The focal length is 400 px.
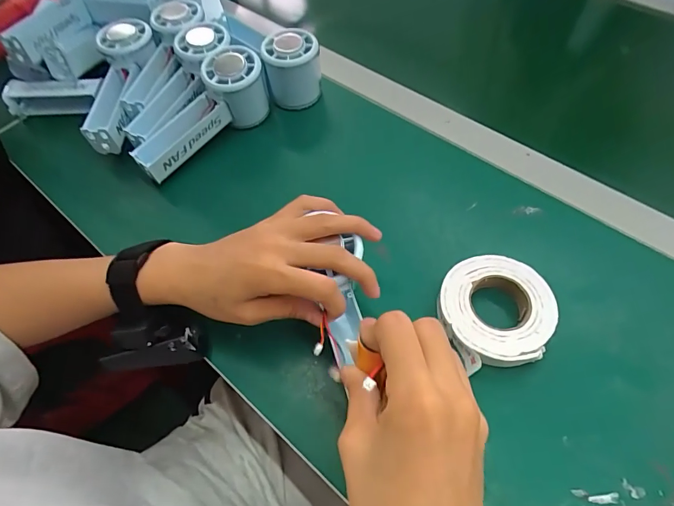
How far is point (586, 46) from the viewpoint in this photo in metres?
0.799

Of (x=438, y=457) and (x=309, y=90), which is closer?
(x=438, y=457)

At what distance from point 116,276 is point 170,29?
0.965 feet

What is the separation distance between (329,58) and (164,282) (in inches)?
13.16

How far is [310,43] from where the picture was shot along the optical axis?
1.286ft

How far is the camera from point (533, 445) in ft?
0.854

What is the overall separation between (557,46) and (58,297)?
94.4cm

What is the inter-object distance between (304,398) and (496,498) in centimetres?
13.7

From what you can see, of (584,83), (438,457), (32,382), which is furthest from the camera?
(584,83)

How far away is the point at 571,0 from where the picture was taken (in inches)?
26.88

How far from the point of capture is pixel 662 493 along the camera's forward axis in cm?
24.5

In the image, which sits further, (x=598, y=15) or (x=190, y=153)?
(x=598, y=15)

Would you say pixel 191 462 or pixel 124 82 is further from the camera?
pixel 124 82

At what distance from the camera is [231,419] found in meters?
0.417

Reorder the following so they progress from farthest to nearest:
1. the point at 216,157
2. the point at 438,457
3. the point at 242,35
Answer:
the point at 242,35
the point at 216,157
the point at 438,457

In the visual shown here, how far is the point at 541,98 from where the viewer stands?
96.2 centimetres

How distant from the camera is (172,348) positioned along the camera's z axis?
27.9 cm

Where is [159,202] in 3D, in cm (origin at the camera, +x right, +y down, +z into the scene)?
(-17.4, -4.9, 39.3)

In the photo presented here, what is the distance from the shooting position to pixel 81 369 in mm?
895

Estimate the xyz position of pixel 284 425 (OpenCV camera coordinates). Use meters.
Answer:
(-0.036, 0.119, 0.278)

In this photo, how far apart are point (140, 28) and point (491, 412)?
497 millimetres

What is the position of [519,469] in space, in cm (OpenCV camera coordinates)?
(11.6, 13.7, 25.5)

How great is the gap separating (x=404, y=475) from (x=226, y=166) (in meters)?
0.340
